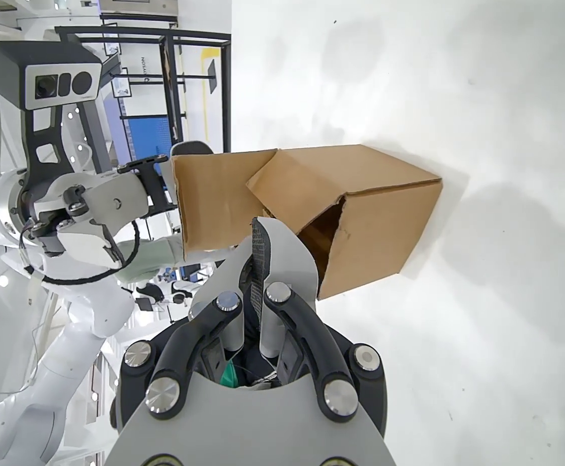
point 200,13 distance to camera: 7 feet
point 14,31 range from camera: 11 feet
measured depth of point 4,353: 10 feet
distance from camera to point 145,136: 11 feet
